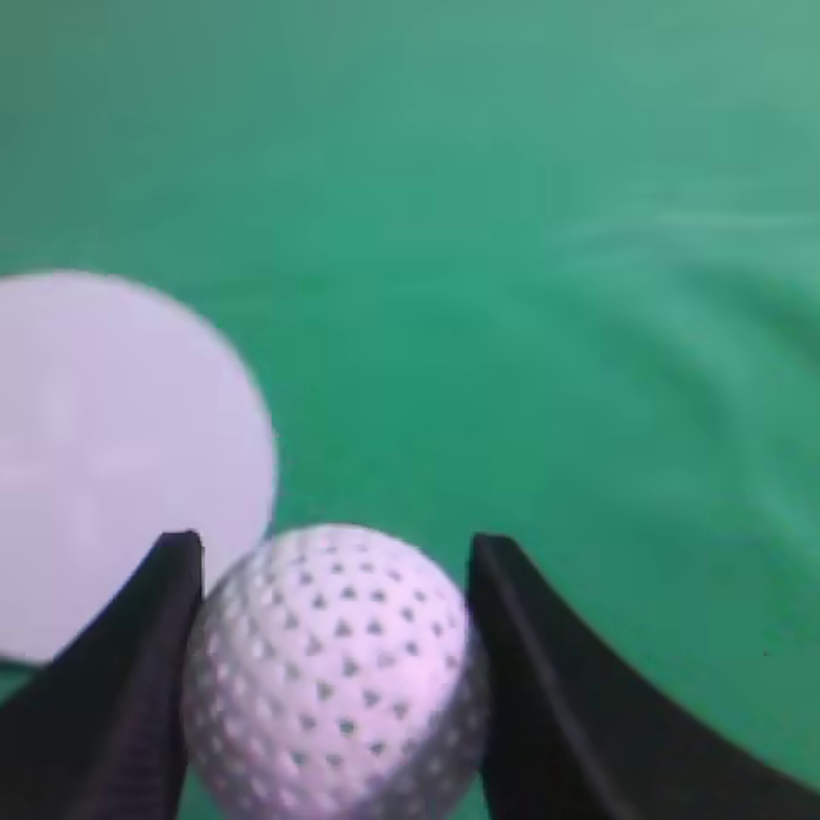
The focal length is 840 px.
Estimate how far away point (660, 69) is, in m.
0.265
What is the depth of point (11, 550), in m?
0.257
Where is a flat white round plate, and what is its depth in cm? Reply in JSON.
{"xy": [60, 456], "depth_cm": 25.9}
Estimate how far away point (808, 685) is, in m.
0.249
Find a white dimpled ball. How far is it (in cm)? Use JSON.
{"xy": [337, 677], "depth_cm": 9.4}
